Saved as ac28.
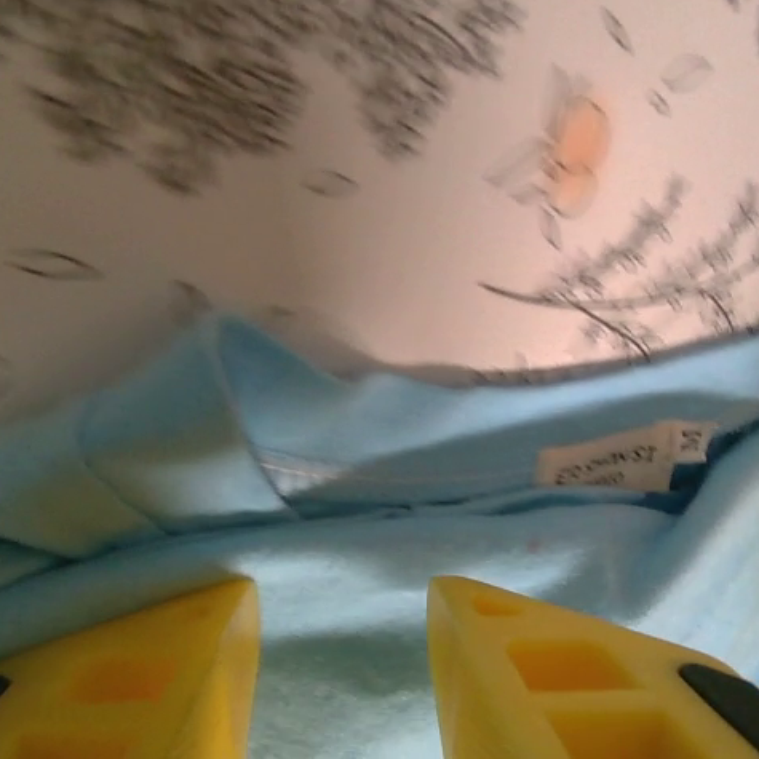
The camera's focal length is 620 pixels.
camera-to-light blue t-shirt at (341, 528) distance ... 0.095 metres
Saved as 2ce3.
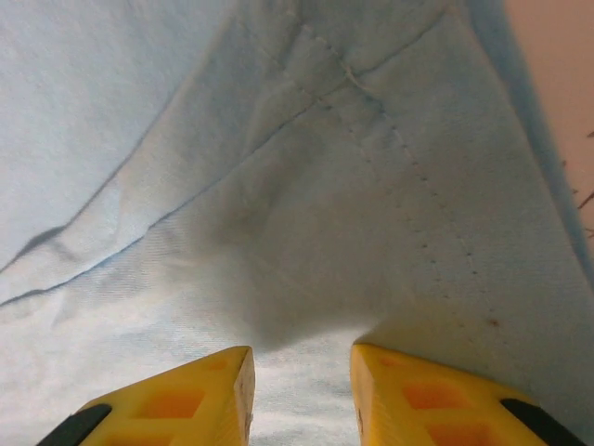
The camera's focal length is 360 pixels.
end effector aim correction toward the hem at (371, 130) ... 0.012 metres right and 0.059 metres up
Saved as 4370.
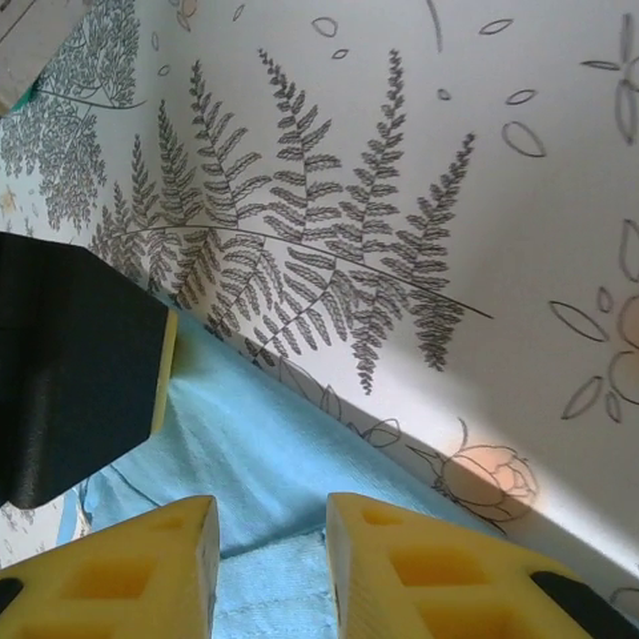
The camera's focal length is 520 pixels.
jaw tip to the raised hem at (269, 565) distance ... 0.065 metres
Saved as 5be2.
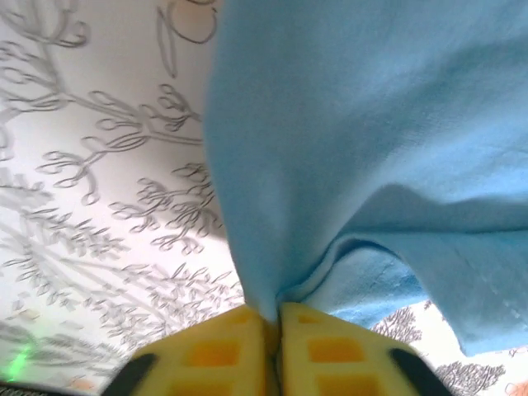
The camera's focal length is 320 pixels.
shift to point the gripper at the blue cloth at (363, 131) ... 0.021 metres right and 0.053 metres up
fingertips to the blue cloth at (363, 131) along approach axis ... 0.006 metres
